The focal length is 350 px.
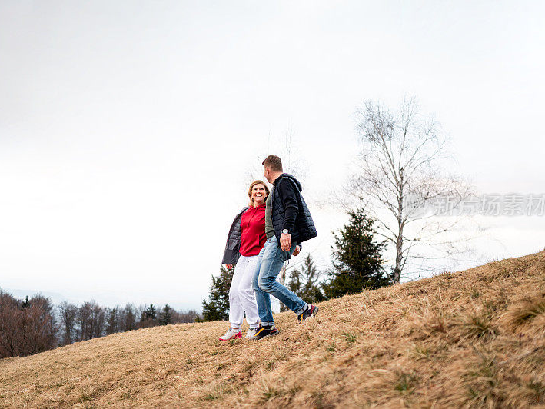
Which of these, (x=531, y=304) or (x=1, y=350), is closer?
(x=531, y=304)

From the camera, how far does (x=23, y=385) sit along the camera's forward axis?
6.66 m

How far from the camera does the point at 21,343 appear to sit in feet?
105

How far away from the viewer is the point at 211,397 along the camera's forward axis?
313 centimetres

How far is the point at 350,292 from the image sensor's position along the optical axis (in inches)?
598

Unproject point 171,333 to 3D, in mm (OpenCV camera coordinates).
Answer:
(-3332, 4240, 11463)

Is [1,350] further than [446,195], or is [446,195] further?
[1,350]

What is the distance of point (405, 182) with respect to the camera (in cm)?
1586

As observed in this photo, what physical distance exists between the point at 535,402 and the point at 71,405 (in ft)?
15.7

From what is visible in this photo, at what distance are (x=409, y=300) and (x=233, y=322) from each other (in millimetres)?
2870

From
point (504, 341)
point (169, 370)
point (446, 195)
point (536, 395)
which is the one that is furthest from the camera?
point (446, 195)

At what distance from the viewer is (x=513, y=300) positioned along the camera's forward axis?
293 centimetres

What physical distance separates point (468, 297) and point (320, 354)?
1.59 m

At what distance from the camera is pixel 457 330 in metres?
2.73

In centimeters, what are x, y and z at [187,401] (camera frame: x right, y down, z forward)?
(-79, 183, 323)

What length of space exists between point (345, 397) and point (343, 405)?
0.11 metres

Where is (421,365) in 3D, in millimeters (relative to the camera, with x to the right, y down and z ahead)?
(1017, 1102, 2404)

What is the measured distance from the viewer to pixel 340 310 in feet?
17.4

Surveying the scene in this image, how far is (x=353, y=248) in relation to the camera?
1595cm

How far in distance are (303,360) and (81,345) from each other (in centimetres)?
1472

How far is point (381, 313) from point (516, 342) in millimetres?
1598

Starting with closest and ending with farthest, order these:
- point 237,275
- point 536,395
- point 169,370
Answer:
point 536,395 → point 169,370 → point 237,275

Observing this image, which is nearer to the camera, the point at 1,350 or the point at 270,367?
the point at 270,367
